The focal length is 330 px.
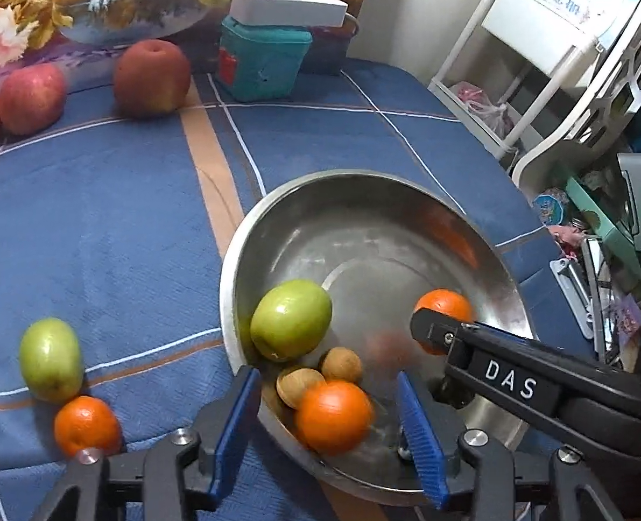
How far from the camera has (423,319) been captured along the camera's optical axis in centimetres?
16.6

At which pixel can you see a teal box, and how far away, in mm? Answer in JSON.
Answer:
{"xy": [263, 55], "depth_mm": 273}

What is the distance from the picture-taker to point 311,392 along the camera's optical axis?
150mm

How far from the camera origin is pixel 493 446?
0.066m

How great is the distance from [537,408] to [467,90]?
2.100 feet

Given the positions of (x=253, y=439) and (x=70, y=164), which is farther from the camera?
(x=70, y=164)

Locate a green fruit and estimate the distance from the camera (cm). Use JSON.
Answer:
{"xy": [291, 319], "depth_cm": 16.2}

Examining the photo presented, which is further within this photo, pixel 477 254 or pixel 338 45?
pixel 338 45

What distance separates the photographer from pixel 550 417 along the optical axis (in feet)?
0.217

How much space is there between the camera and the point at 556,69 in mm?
354

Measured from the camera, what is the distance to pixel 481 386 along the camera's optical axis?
0.291ft

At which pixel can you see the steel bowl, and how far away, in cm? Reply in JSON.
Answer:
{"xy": [233, 284], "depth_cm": 16.5}

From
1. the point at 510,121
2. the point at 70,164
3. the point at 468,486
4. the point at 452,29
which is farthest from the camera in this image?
the point at 510,121

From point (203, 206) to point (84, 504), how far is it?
0.198 m

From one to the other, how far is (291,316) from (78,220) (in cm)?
16.4

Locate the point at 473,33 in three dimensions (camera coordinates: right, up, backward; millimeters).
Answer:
(305, 471, -503)

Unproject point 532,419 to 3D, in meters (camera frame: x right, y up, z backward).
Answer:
(0.059, -0.043, -0.070)

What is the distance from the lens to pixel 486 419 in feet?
0.634

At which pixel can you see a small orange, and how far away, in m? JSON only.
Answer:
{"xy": [86, 426], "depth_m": 0.106}

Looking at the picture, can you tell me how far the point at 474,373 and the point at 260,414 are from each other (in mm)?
93

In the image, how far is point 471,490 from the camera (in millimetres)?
56
